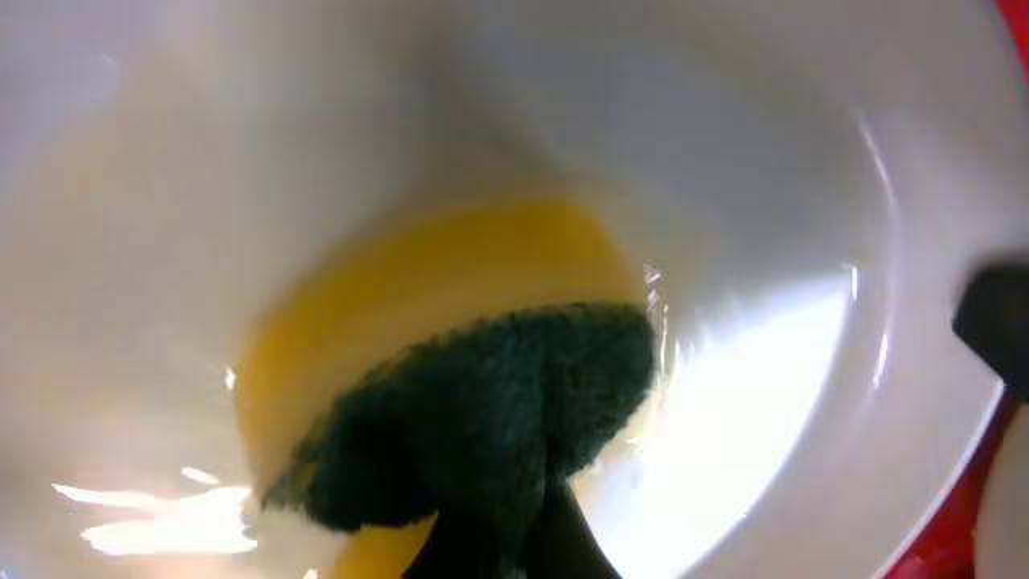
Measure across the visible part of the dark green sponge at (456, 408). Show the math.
Physical size ≈ 3.1 cm
Edges: (394, 358), (549, 482)
Size in the image = √((549 - 394)² + (482 - 358)²) = 198 px
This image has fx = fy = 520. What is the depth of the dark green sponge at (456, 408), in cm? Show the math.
Distance from the camera = focal length · physical size / size in the image = 520 · 3.1 / 198 = 8.1 cm
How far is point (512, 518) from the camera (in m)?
0.07
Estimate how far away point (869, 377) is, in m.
0.12
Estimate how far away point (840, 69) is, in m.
0.08
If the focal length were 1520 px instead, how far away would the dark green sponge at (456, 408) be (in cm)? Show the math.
Distance from the camera = focal length · physical size / size in the image = 1520 · 3.1 / 198 = 23.8 cm
